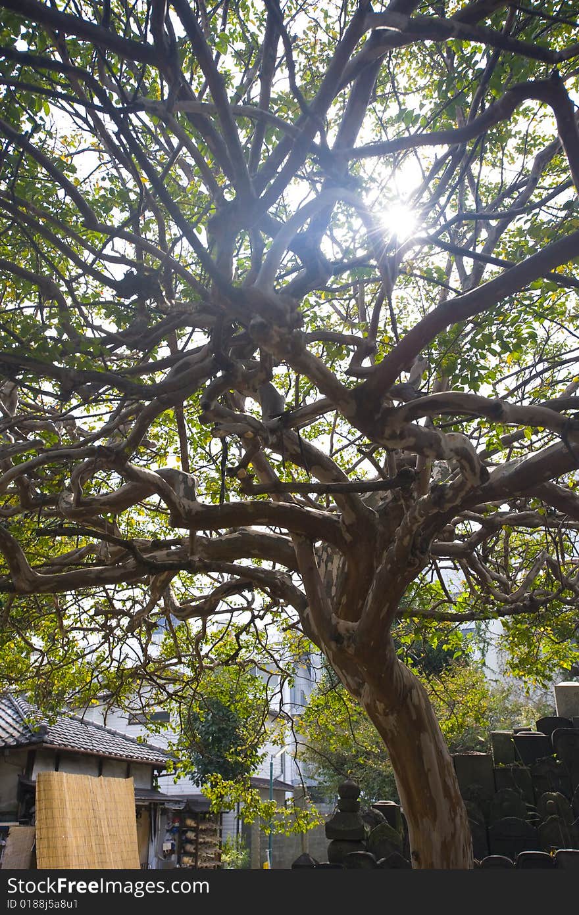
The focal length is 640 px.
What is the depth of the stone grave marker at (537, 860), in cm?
561.7
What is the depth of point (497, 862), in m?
5.84
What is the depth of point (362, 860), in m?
6.08
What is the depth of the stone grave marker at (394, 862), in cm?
603.1
